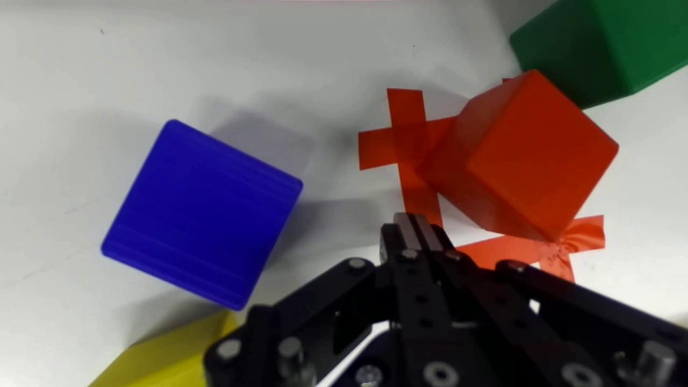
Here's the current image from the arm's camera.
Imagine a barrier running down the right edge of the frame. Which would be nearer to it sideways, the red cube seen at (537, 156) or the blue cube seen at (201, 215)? The red cube.
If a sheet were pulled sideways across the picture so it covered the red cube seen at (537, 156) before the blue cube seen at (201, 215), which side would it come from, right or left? Right.
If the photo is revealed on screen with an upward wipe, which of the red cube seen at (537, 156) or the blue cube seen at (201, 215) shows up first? The blue cube.
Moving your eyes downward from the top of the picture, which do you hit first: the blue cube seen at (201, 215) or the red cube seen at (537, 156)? The red cube.
